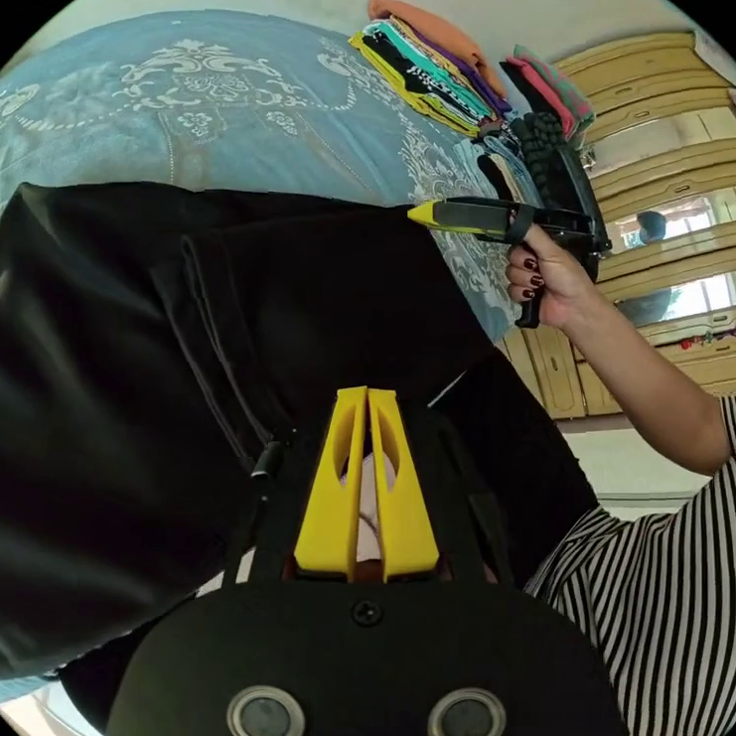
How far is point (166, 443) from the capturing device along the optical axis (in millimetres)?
155

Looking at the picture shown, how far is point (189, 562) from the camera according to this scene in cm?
13.6

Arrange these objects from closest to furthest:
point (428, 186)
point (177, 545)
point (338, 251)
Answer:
point (177, 545) → point (338, 251) → point (428, 186)

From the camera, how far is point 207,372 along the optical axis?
0.597ft

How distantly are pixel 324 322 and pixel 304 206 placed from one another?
4.96 inches

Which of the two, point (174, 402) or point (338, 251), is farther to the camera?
point (338, 251)

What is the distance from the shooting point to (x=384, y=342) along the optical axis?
0.271 metres

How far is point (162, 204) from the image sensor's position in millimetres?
159

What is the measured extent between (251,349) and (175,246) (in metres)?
0.101

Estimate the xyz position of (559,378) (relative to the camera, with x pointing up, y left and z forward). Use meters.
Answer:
(-0.039, -1.231, 1.552)

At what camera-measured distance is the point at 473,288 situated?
43.4 cm

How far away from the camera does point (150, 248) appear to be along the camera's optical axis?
6.26 inches

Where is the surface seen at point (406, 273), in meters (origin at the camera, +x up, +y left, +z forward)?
(0.106, -0.043, 0.304)

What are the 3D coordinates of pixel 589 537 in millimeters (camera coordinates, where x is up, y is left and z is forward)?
(-215, -299, 255)

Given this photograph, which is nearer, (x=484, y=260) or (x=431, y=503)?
(x=431, y=503)

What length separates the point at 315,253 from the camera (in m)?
0.242

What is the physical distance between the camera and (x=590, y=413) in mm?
1479

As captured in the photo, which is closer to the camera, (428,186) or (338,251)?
(338,251)

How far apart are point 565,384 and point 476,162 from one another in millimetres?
1534

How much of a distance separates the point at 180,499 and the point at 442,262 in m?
0.373

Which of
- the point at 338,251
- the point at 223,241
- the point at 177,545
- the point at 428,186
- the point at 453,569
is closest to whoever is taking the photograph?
the point at 453,569

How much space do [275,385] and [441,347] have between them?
0.624 feet

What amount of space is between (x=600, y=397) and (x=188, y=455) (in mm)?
2002
